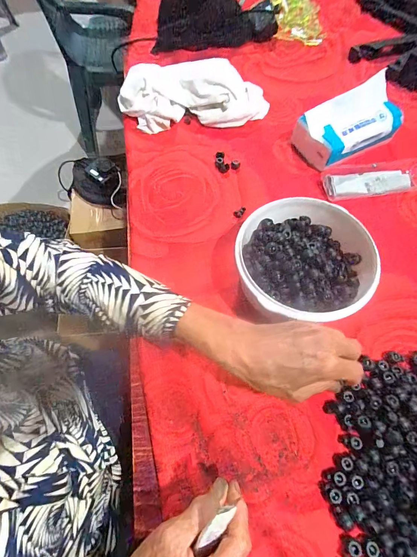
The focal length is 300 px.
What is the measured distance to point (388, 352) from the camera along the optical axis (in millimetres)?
367

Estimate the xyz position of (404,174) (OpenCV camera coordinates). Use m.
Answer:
(0.309, -0.164, 0.476)

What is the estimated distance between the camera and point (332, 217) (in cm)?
38.8

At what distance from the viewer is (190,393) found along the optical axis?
0.35 metres

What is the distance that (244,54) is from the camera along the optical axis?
65.3 centimetres

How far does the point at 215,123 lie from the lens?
54.2 cm

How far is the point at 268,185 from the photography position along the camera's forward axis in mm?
493

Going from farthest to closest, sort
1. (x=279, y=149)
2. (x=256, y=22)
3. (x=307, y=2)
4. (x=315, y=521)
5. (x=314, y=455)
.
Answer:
(x=307, y=2)
(x=256, y=22)
(x=279, y=149)
(x=314, y=455)
(x=315, y=521)

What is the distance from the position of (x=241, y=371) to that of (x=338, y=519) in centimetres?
17.6

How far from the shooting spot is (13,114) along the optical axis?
4.433 ft

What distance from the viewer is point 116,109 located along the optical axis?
115.9cm

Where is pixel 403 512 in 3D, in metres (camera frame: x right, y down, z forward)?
(0.183, 0.219, 0.283)

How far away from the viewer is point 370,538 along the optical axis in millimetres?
280

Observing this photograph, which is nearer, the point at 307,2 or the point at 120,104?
the point at 120,104

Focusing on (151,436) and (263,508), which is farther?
(151,436)

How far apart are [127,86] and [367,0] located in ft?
2.01

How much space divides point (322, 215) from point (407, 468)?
0.29 meters

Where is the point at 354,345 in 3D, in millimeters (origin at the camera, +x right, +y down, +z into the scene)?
(144, 66, 298)

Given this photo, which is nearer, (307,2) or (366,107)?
(366,107)

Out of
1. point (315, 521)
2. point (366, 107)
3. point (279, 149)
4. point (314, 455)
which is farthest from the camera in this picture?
point (279, 149)

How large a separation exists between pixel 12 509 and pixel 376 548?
0.32 m

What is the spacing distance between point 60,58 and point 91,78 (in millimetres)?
675

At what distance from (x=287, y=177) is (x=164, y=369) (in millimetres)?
361
